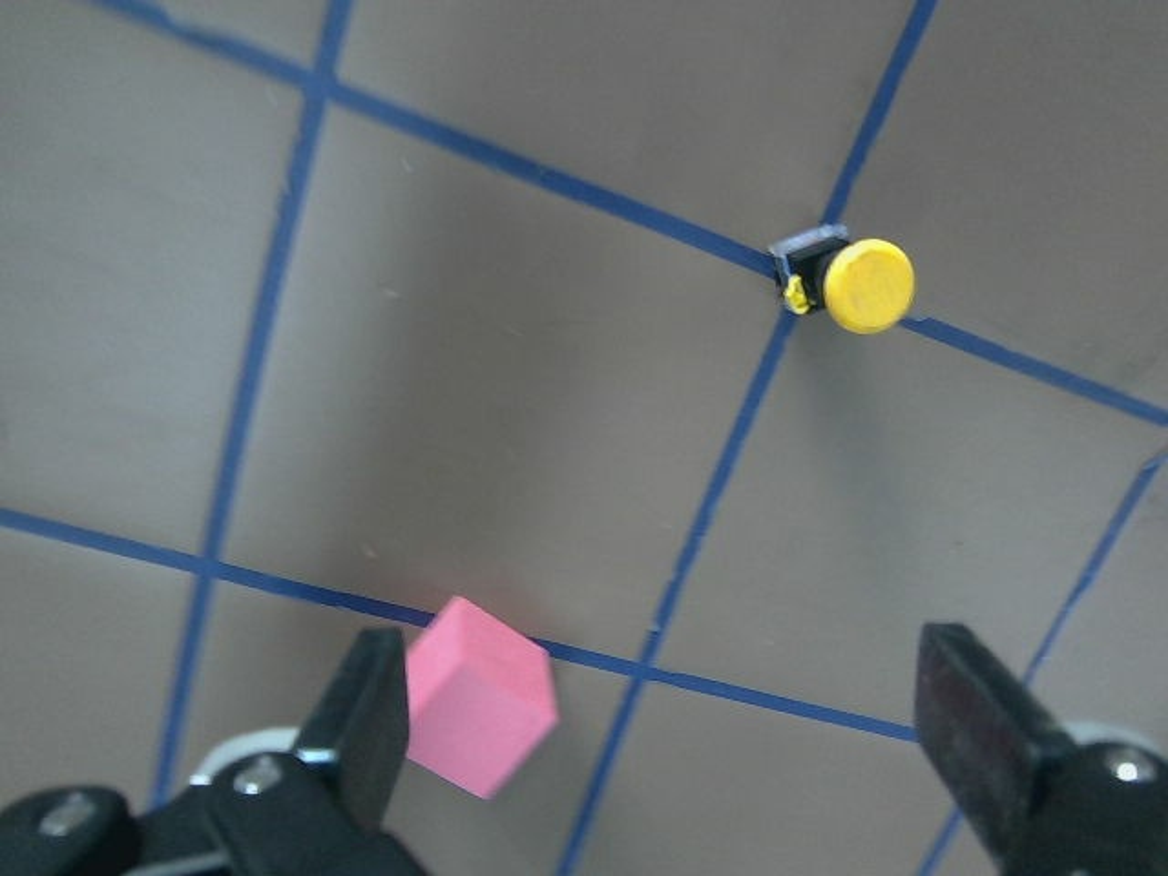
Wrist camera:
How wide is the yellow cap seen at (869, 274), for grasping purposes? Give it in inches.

approximately 1.5 inches

